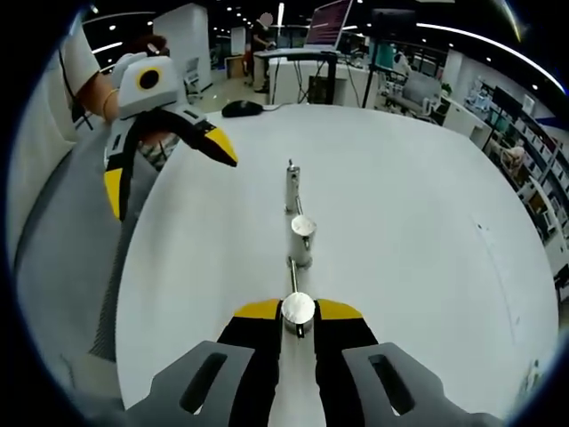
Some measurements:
point (395, 137) distance to camera (inches) = 15.5
depth at point (308, 172) (inches) = 11.0
Euclidean point (395, 137)–point (173, 269) (inches) = 20.2
larger camera distance point (257, 68) or point (335, 310) = point (257, 68)
